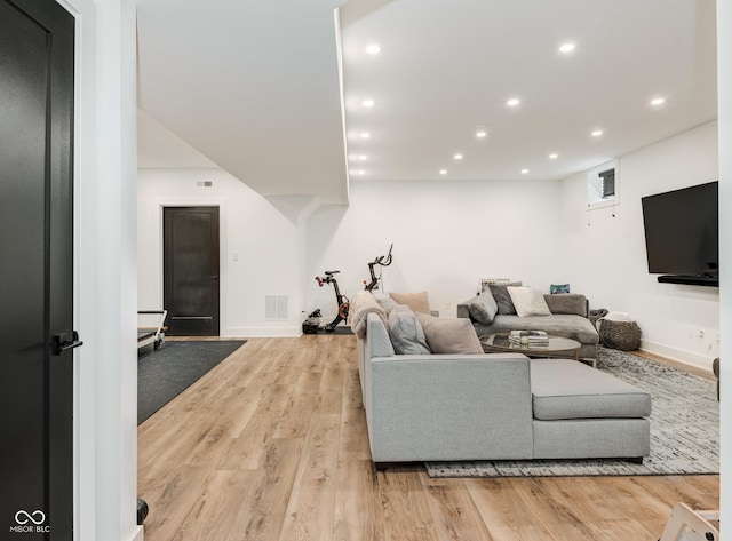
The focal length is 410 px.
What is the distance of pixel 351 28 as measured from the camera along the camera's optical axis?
259 cm

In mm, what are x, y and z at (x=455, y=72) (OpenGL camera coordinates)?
(715, 1577, -3268)

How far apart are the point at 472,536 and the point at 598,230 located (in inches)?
236

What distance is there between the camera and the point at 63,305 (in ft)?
4.50

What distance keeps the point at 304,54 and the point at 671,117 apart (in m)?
4.24

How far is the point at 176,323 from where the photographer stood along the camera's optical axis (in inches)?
267

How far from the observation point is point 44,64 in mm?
1279

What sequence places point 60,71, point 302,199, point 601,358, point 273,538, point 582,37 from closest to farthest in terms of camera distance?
point 60,71 < point 273,538 < point 582,37 < point 601,358 < point 302,199

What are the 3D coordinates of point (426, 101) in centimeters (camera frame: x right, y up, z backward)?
(56, 159, -384)

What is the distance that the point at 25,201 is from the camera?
120 cm

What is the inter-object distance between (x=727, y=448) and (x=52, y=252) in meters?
1.96

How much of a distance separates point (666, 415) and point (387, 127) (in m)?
3.68

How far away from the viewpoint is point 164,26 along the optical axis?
186 centimetres

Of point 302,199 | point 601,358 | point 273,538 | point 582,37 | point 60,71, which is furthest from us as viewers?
point 302,199

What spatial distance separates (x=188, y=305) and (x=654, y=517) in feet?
21.5

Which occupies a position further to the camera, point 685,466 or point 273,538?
point 685,466

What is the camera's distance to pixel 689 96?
150 inches

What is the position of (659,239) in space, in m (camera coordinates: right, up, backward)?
(3.55, 0.37, -4.96)

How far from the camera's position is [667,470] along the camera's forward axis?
2271 millimetres

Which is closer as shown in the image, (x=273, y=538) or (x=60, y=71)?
(x=60, y=71)

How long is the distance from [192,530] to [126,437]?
1.87 ft

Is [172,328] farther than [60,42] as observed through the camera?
Yes

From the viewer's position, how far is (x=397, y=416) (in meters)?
2.29
